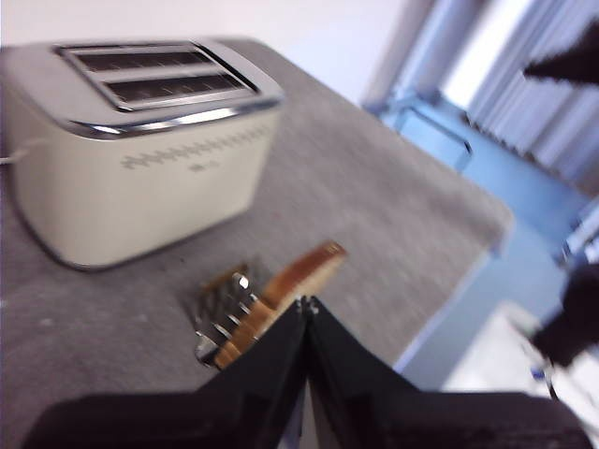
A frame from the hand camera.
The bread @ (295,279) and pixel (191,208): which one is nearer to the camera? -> the bread @ (295,279)
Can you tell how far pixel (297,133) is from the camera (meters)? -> 0.795 m
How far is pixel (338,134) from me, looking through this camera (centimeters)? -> 84.7 cm
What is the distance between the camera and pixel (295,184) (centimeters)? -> 67.1 cm
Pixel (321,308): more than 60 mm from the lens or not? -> yes
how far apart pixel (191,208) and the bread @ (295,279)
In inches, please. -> 7.3 in
